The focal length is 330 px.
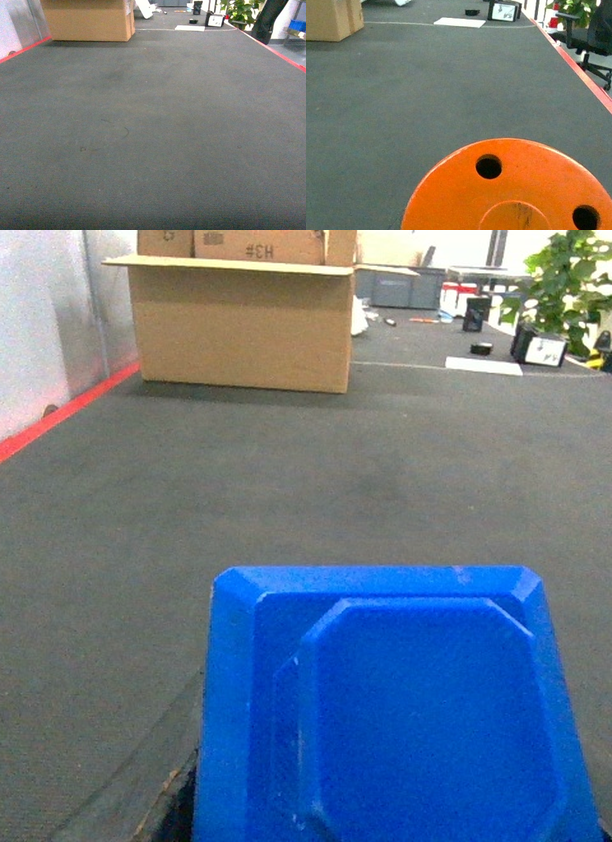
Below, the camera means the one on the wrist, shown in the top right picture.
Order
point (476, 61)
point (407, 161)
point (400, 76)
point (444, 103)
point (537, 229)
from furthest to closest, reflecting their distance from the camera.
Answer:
1. point (476, 61)
2. point (400, 76)
3. point (444, 103)
4. point (407, 161)
5. point (537, 229)

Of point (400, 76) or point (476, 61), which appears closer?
point (400, 76)

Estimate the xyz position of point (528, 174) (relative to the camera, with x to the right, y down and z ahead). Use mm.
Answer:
(14, 12, 67)

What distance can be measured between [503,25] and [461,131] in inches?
40.40

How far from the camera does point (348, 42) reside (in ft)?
3.849

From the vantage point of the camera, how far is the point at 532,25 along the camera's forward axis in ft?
4.997

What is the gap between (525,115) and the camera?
27.43 inches

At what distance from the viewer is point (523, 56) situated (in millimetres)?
1084

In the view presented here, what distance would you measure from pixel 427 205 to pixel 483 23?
1.532 meters

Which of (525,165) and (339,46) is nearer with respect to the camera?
(525,165)

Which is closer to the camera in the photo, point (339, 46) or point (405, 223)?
point (405, 223)

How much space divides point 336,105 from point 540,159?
69.6 cm

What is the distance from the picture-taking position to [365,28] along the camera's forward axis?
1.373 m

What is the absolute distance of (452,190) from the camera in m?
0.067

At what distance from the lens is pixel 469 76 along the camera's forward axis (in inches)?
35.27

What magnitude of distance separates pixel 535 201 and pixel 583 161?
0.519 metres

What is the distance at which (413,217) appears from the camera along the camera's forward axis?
6.6 cm

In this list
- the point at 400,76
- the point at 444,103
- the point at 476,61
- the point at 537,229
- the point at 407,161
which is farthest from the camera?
the point at 476,61

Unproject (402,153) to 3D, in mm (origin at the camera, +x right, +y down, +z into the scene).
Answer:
(-94, 65, 538)

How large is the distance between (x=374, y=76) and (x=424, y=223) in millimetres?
840

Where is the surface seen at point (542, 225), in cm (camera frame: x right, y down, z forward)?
(1.7, 2.2, 6.4)

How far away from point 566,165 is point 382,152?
49.6 centimetres

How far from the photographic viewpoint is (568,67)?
3.298 ft
